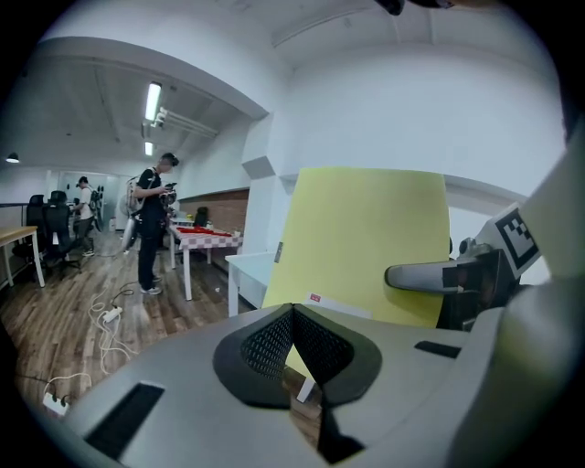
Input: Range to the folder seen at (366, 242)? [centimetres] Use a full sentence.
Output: Along the camera's viewing axis, the folder seen at (366, 242) is 15.7 centimetres out.
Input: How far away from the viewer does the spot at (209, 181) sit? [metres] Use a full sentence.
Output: The spot at (209, 181) sits 2.442 metres from the camera.
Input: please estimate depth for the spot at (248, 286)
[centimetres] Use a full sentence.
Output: The spot at (248, 286) has a depth from the camera of 157.0 centimetres.
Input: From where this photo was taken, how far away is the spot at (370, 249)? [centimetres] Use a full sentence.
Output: The z-distance from the camera to the spot at (370, 249) is 15.3 centimetres.
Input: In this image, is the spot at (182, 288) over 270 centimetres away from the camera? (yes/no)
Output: no
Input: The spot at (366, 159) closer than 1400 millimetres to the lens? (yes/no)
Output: yes
